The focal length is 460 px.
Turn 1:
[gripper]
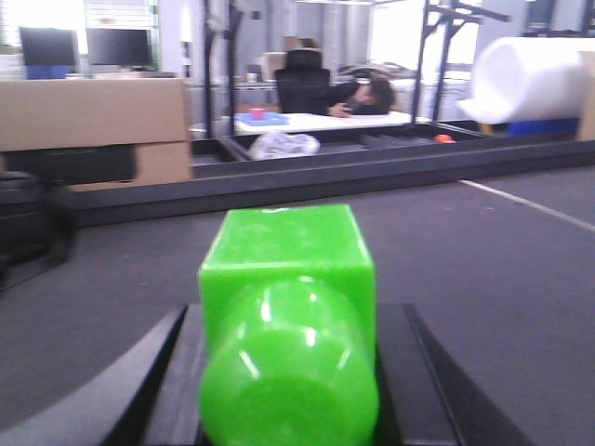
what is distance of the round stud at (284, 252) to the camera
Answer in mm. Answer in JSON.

{"answer_mm": 100}

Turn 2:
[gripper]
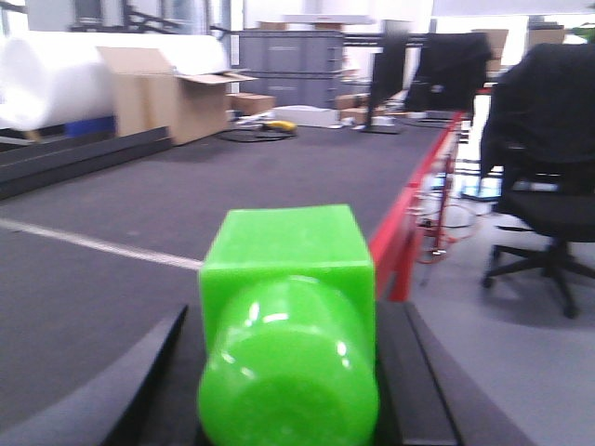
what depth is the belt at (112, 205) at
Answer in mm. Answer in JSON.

{"answer_mm": 1089}

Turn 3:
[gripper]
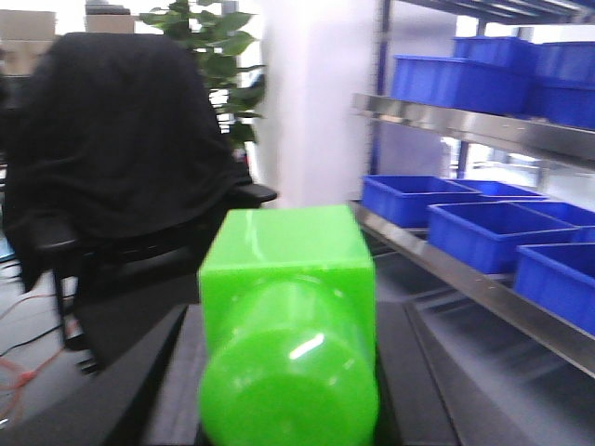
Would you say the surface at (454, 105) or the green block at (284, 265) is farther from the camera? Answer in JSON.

{"answer": "surface at (454, 105)"}

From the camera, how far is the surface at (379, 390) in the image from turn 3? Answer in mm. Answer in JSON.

{"answer_mm": 83}

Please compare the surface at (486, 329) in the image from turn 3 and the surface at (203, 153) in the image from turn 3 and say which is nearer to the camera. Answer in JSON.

{"answer": "surface at (203, 153) in the image from turn 3"}

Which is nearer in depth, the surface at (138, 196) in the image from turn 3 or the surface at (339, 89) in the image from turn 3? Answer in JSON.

{"answer": "surface at (138, 196) in the image from turn 3"}

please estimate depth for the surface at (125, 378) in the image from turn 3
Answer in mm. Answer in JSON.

{"answer_mm": 82}

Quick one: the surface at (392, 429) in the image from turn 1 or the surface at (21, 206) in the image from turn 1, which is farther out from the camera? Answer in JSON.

{"answer": "surface at (21, 206) in the image from turn 1"}

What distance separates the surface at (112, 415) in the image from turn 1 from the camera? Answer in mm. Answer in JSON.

{"answer_mm": 73}

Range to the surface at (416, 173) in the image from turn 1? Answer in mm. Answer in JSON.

{"answer_mm": 1256}

